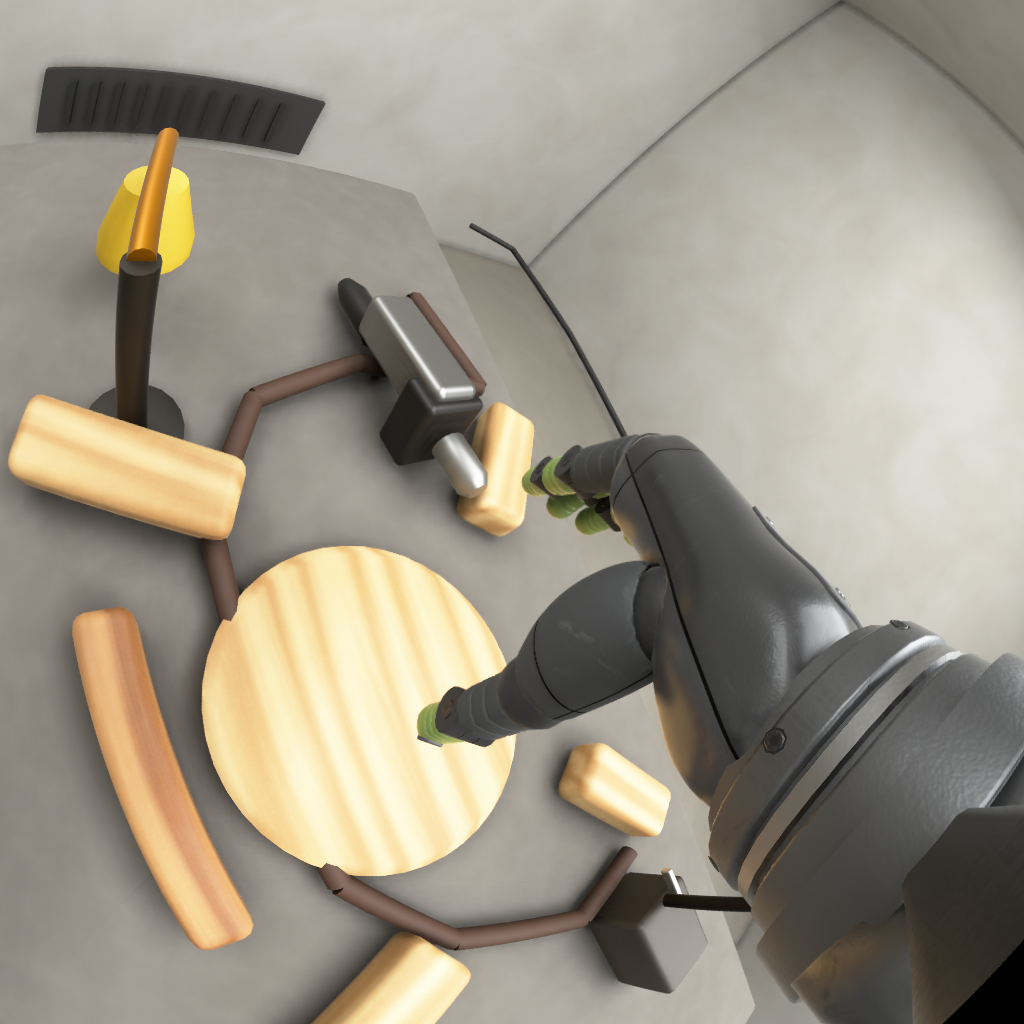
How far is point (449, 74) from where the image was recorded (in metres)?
1.292

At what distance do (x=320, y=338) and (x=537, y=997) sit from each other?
0.759 m

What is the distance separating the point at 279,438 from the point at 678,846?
2.262ft

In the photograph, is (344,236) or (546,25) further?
(546,25)

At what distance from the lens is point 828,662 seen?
6.0 cm

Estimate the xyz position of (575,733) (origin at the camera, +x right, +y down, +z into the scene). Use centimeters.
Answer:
(7.0, 24.6, 48.2)

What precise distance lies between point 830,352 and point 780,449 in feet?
1.615

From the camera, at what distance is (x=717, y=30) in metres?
1.223

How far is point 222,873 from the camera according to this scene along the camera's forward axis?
198 millimetres

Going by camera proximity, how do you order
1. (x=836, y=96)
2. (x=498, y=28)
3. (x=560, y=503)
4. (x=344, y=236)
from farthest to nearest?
(x=836, y=96) > (x=498, y=28) > (x=344, y=236) > (x=560, y=503)

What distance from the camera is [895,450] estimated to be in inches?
57.91

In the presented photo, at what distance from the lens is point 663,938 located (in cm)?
32.5

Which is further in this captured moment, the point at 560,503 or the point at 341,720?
the point at 341,720

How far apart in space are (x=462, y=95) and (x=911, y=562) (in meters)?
2.681

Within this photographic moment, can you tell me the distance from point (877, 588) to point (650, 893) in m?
1.860

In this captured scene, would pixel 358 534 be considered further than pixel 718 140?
No

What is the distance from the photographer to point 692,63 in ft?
4.677

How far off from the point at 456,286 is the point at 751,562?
751mm

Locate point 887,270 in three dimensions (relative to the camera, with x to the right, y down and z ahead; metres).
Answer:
(1.559, -1.003, 1.341)

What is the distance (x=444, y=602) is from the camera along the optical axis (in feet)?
1.386

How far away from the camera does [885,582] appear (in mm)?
1549

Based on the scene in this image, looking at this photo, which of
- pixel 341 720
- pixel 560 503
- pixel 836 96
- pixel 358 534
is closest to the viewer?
pixel 560 503

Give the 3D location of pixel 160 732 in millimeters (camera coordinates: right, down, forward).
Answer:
(-222, 139, 218)
